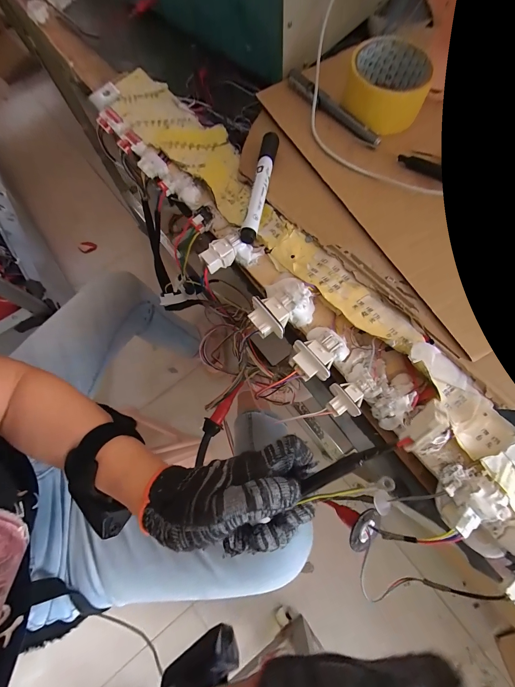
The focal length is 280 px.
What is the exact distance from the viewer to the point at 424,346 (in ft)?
0.79

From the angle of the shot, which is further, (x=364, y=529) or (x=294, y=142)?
(x=294, y=142)

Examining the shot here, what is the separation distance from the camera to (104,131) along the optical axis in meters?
0.37

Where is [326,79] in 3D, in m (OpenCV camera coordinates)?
(0.088, -0.337, 0.363)

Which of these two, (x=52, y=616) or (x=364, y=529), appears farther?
(x=52, y=616)

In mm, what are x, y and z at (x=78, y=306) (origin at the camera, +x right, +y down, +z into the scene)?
(-367, -74, 585)

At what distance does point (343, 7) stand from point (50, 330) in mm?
662

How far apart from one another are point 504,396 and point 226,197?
12.78 inches

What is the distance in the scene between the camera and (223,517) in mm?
181

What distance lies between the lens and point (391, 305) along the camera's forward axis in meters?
0.26

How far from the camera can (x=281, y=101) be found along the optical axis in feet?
1.12

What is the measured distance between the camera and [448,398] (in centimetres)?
23.8

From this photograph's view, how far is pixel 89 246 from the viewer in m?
1.24

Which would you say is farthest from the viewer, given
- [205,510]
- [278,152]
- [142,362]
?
[142,362]

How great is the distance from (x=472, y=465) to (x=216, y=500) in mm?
205

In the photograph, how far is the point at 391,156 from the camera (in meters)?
0.31

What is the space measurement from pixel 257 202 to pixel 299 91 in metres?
0.18

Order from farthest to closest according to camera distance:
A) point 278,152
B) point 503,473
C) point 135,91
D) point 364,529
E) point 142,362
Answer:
1. point 142,362
2. point 135,91
3. point 278,152
4. point 364,529
5. point 503,473

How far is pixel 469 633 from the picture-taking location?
800 millimetres

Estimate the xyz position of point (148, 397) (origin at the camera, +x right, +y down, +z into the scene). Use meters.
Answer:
(-0.405, 0.206, 1.048)

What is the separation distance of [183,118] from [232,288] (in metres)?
0.27

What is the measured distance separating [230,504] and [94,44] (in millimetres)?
684

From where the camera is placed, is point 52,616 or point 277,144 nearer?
point 277,144
